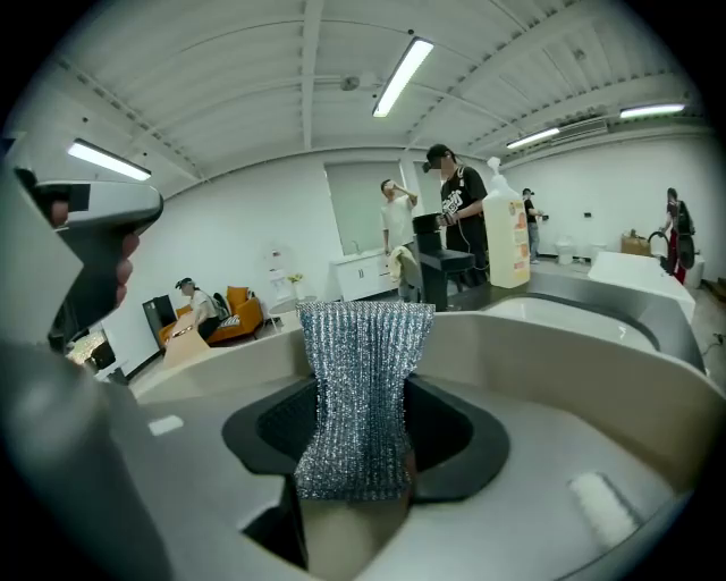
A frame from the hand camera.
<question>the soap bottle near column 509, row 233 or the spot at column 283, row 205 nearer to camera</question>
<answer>The soap bottle near column 509, row 233</answer>
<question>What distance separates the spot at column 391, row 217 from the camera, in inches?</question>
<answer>78.2 in</answer>
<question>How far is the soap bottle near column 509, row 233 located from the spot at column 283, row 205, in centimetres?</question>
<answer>297.8 cm</answer>
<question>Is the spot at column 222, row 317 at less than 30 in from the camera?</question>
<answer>No</answer>
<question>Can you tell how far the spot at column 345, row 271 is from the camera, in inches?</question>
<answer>98.0 in</answer>
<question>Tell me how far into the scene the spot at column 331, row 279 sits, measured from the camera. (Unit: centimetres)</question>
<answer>292.9 cm</answer>
